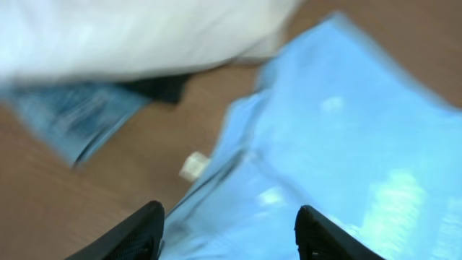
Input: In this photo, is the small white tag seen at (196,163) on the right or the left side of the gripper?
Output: Left.
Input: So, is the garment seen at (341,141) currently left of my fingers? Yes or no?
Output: No.
